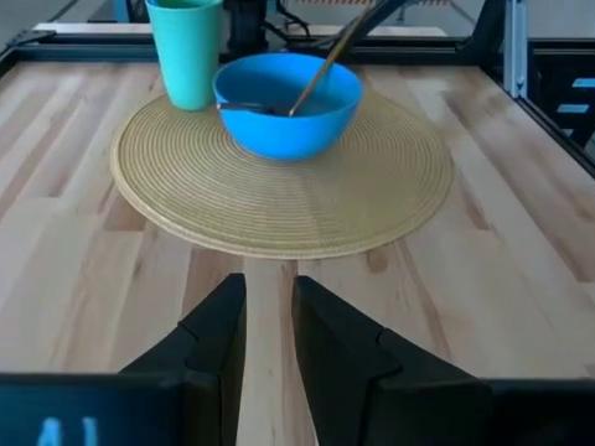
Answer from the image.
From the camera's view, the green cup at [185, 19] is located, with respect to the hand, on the left.
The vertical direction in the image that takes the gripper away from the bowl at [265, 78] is down.
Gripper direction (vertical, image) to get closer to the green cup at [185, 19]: up.
